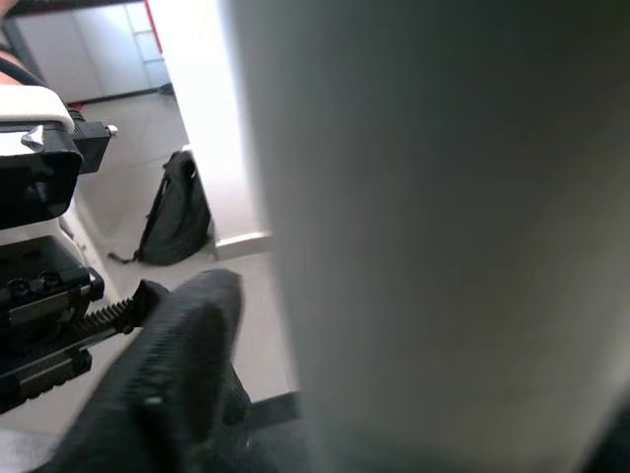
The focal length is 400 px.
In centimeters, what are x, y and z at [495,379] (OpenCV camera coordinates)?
(2.1, 1.7, 4.6)

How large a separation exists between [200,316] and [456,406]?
5.1 cm

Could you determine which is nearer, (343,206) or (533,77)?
(533,77)

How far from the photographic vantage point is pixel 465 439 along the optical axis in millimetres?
53

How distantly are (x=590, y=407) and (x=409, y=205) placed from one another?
36mm

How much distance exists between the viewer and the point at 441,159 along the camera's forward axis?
0.04 meters

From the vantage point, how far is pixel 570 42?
0.03 m

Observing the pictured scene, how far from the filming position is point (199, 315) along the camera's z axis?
8.0cm

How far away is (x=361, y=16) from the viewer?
0.108 ft

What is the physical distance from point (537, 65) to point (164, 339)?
70 mm

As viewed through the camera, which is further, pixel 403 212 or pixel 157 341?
pixel 157 341

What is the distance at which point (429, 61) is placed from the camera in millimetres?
32

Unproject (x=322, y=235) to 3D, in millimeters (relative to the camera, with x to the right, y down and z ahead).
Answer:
(1, 0, 46)

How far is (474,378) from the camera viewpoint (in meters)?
0.05

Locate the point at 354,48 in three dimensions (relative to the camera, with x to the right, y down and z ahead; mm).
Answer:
(4, -16, 35)

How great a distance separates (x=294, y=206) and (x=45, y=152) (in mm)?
96

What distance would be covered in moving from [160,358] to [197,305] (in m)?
0.01

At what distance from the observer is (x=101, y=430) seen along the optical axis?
6.1 centimetres

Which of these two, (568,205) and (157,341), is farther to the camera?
(157,341)

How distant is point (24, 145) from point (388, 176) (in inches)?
4.81

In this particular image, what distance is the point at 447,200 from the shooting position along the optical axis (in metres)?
0.04
